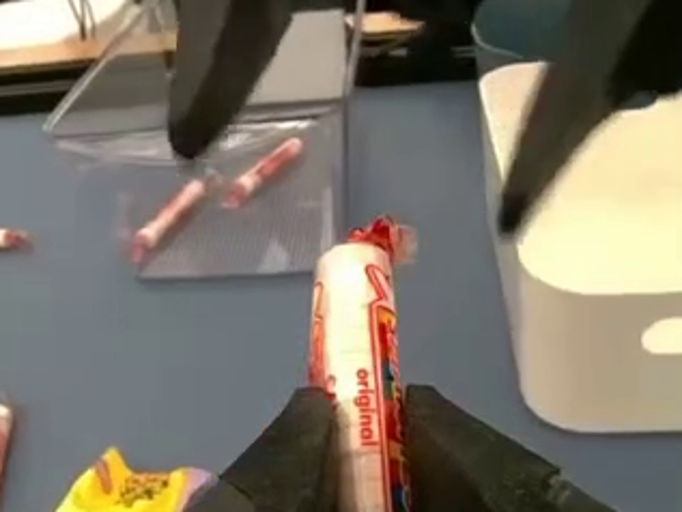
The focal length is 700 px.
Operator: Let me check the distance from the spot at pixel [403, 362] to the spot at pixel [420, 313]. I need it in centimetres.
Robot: 3.6 centimeters
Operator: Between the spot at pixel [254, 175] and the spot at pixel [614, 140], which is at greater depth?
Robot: the spot at pixel [614, 140]
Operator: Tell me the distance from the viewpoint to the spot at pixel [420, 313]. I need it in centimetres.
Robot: 35.9 centimeters
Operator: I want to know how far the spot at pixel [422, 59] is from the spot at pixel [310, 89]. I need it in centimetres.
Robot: 10.6 centimeters
